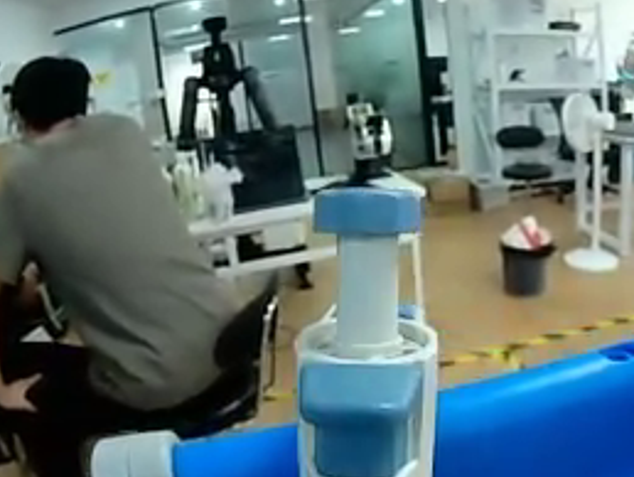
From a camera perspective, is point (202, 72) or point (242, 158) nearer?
point (242, 158)

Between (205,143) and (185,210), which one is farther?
(205,143)

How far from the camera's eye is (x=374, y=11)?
5.48 meters

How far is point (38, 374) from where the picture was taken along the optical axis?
45.10 inches

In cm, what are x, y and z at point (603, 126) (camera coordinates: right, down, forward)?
(152.0, -64.6, 247.5)

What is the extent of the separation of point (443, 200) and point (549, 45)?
193.6 centimetres

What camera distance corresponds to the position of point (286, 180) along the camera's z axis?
6.058 feet

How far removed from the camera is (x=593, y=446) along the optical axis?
125mm

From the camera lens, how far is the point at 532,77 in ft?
14.18

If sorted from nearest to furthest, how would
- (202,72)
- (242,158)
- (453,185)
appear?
(242,158) → (202,72) → (453,185)

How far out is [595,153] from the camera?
2552 millimetres

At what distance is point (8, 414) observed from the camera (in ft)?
3.54

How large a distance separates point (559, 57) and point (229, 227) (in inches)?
159.47

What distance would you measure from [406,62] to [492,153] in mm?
1874

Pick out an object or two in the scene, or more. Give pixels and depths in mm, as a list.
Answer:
- blue pipette stand (632, 424): 127 mm

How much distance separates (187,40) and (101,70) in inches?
39.63

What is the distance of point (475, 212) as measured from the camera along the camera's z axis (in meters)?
3.92

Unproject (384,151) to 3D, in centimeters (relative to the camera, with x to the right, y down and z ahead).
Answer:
(22.0, -29.2, 170.8)
